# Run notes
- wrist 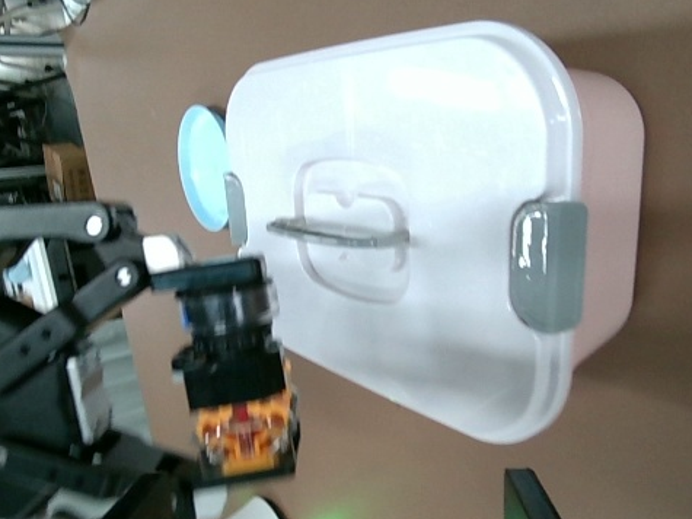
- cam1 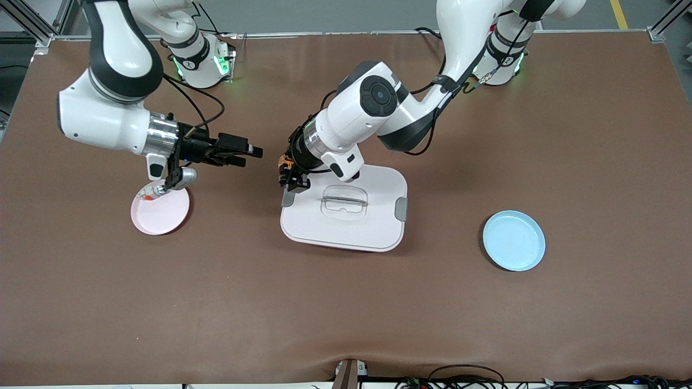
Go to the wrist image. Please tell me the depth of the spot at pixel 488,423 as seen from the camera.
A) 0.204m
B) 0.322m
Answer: B
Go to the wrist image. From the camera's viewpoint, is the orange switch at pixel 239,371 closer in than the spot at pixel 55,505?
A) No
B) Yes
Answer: B
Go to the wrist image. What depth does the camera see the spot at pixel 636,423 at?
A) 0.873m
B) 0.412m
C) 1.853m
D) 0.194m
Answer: B
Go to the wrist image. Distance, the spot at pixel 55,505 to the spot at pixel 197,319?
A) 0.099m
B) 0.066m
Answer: A
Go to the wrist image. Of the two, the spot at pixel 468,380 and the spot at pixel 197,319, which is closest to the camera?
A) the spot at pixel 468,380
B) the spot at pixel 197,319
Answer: B
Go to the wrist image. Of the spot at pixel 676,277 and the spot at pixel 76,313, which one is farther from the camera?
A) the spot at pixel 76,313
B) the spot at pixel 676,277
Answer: B
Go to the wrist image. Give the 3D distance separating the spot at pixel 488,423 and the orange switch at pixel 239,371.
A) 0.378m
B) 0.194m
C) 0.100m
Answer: B
